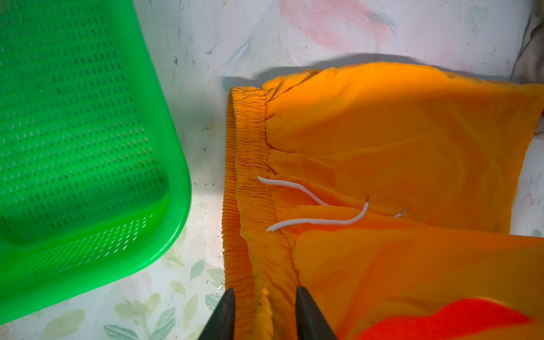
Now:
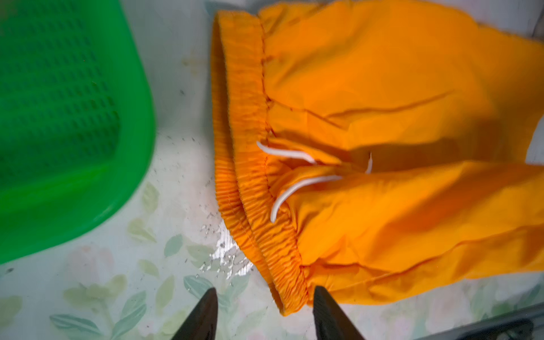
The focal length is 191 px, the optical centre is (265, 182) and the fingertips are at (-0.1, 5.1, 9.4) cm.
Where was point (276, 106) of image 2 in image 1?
[275, 151]
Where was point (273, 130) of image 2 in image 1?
[273, 170]
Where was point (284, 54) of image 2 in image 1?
[282, 113]
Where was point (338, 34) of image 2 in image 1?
[326, 95]
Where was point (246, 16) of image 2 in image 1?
[253, 90]
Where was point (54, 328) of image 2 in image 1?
[107, 336]
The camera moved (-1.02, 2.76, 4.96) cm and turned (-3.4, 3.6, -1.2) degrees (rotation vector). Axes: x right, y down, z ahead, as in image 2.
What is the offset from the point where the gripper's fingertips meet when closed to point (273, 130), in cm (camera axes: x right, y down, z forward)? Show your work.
In image 1: (273, 170)
Lens distortion: small, but non-square pixels can throw off triangulation
Depth by eye ≈ 20.5 cm
Right of the camera ≈ 0.8 cm
Down from the camera ≈ -5.3 cm
From the fingertips = (right, down, depth) - fingertips = (0.8, -5.3, 20.5) - (-0.1, 5.1, 9.4) = (0.9, -10.4, 11.1) cm
Between the fingers? no
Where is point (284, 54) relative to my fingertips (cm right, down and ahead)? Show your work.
In image 1: (282, 113)
Lens distortion: small
With the camera's turn undone = (282, 113) rotated by (3.4, -3.6, 1.2) degrees = (272, 100)
Parallax in y = 100 - 54 = 46 px
Pixels from centre = 100 - 182 = -82 px
Depth = (focal length × move down - pixels from centre × move ahead) / parallax = (191 × 2.76 - (-82) × 4.96) / 46 = (527.16 - (-406.72)) / 46 = 933.88 / 46 = 20.3 cm
Right of the camera ≈ 2.0 cm
Down from the camera ≈ -12.8 cm
From the fingertips = (right, down, depth) - fingertips = (2.0, -12.8, 20.3) - (-0.1, 5.1, 9.4) = (2.1, -17.9, 10.9) cm
Between the fingers? no
